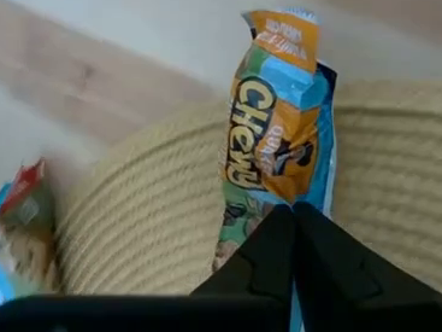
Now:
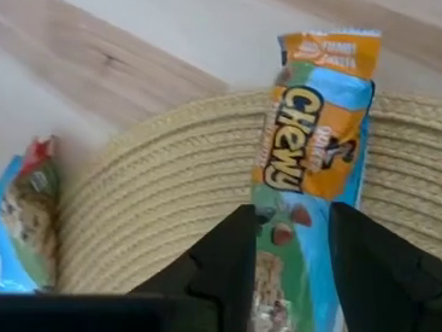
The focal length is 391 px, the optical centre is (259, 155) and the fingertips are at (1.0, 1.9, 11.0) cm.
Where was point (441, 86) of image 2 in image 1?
out of view
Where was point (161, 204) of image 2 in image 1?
[159, 224]
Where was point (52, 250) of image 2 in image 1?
[54, 279]
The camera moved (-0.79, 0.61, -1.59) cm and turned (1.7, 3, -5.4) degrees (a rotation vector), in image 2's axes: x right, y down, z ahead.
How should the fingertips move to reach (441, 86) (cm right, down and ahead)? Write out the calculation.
In image 1: out of view, so can't triangulate
Depth ≈ 11.6 cm
Right of the camera = (x − centre x) × depth / focal length = (441 − 259) × 11.6 / 391 = 5.4 cm
Down from the camera = (y − centre y) × depth / focal length = (86 − 155) × 11.6 / 391 = -2.0 cm
Offset = (right, down, depth) − fingertips = (5.4, -2.0, 11.6) − (1.0, 1.9, 11.0) = (4.4, -3.9, 0.6) cm
Would closing now pinch that exact spot? no
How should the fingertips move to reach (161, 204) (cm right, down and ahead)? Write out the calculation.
In image 1: (159, 224)
Lens distortion: small
Corrected for the turn = (159, 224) rotated by (-1.7, -3, 5.4) degrees = (130, 226)
Disparity in x = 130 − 161 = -31 px
Pixels from centre = 130 − 259 = -129 px
Depth = (focal length × move right − pixels from centre × move ahead) / disparity = (391 × (-0.79) − (-129) × (-1.59)) / (-31) = (-308.89 − 205.11) / (-31) = -514 / (-31) = 16.6 cm
Right of the camera = (x − centre x) × depth / focal length = (161 − 259) × 16.6 / 391 = -4.2 cm
Down from the camera = (y − centre y) × depth / focal length = (204 − 155) × 16.6 / 391 = 2.1 cm
Offset = (right, down, depth) − fingertips = (-4.2, 2.1, 16.6) − (1.0, 1.9, 11.0) = (-5.2, 0.2, 5.6) cm
Would closing now pinch that exact spot? no
